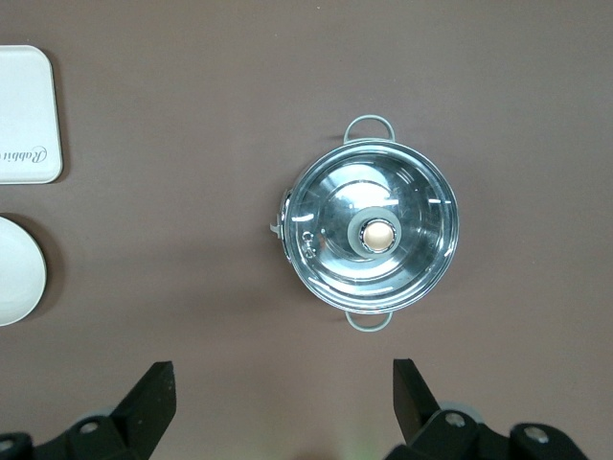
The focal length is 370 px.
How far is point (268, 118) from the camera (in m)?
0.620
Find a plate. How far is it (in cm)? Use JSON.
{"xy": [22, 261], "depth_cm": 64.9}
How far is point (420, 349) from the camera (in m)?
0.676
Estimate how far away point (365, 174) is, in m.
0.580
